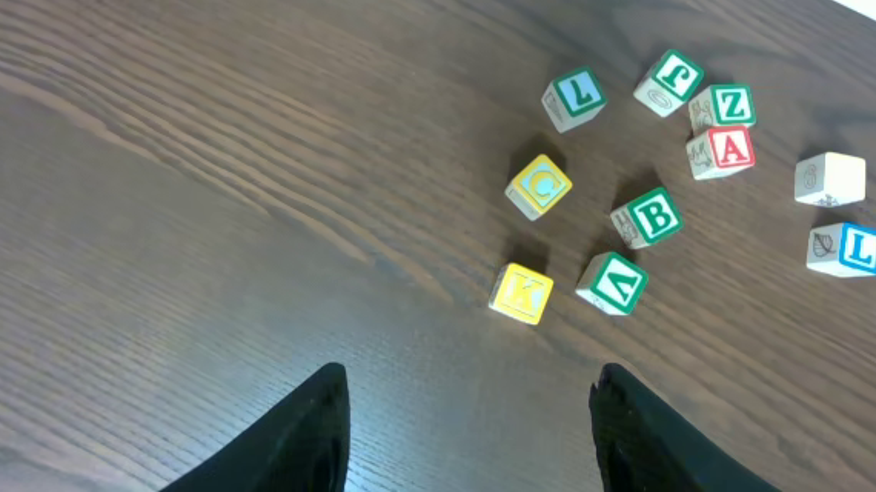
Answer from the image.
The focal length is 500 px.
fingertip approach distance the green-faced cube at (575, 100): 26.3 cm
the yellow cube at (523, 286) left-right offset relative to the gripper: right 3.4 cm
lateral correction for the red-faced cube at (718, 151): right
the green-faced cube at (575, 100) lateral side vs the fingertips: right
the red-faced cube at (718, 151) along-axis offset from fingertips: 25.3 cm
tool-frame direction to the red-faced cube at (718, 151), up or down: down
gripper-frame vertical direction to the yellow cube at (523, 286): down
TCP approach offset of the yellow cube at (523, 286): 18.8 cm
